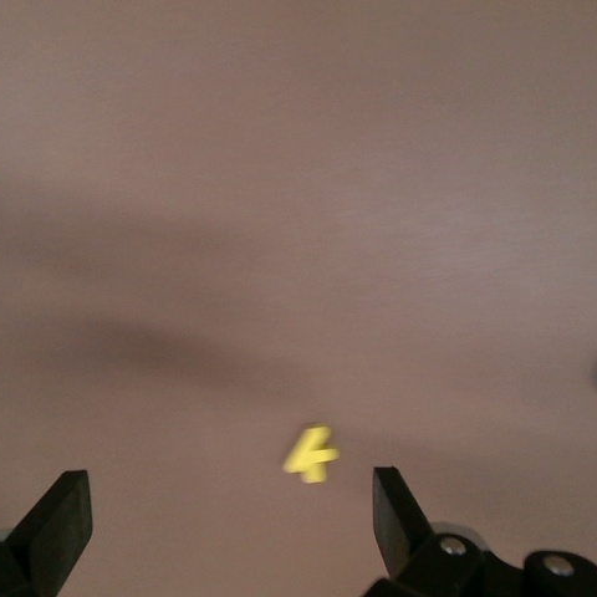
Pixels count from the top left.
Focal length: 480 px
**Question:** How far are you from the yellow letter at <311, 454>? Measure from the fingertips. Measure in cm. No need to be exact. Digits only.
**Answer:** 15

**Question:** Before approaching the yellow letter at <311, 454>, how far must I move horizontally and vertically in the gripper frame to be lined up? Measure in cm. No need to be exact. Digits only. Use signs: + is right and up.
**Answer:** 4, -5

